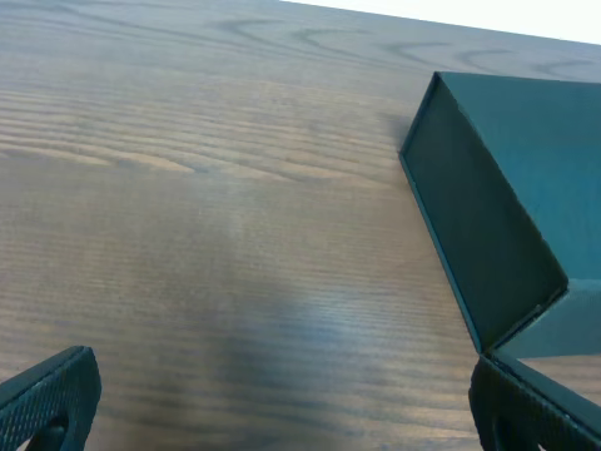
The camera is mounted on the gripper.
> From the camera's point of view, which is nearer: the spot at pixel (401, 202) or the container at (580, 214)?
the container at (580, 214)
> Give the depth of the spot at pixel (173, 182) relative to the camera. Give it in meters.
roughly 0.296 m
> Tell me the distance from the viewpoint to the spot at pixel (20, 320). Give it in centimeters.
roughly 21.3 cm
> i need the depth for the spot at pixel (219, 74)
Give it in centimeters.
roughly 39.9 cm
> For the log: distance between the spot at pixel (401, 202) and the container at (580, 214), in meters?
roughly 0.126 m
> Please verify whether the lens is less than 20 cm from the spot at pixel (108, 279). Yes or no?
no
